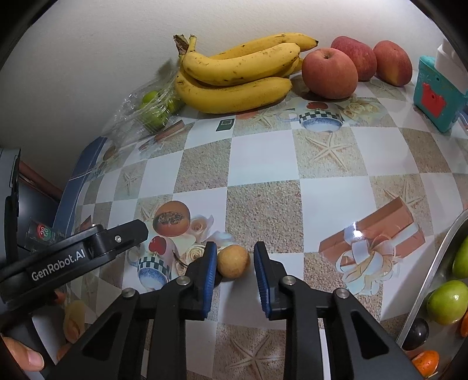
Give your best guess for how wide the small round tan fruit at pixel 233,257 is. 1.0 inches
